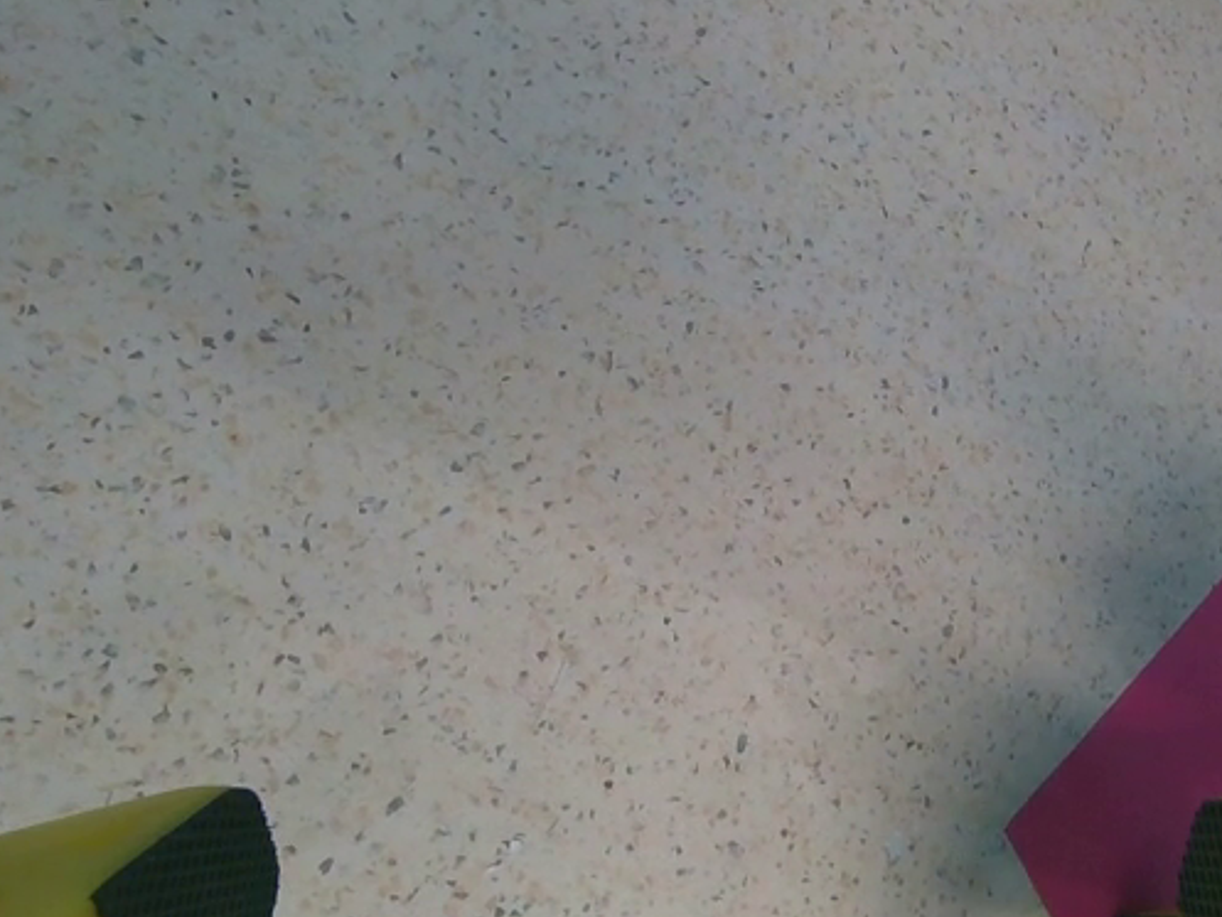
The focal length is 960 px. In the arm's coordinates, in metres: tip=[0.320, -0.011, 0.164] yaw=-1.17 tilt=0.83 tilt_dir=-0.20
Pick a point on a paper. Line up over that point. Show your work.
Paper: at (1206, 733)
Spot straight below the gripper: (384, 733)
Error right in the image: about 0.310 m
Error up in the image: about -0.010 m
Image right, in the arm's axes = (cos(yaw), sin(yaw)) = (cos(-1.17), sin(-1.17)) = (0.390, -0.921)
Image up, in the arm's axes = (-sin(yaw), cos(yaw)) = (0.921, 0.390)
Move = error right * image right + error up * image up = 0.310 * (0.390, -0.921) + (-0.010) * (0.921, 0.390) = (0.112, -0.289) m
Goal = tip + move = (0.320, -0.011) + (0.112, -0.289) = (0.432, -0.300) m
Length of the move = sqrt(0.112^2 + (-0.289)^2) = 0.310 m
Already lined up (within 0.02 m)? 0.310 >= 0.02, so no
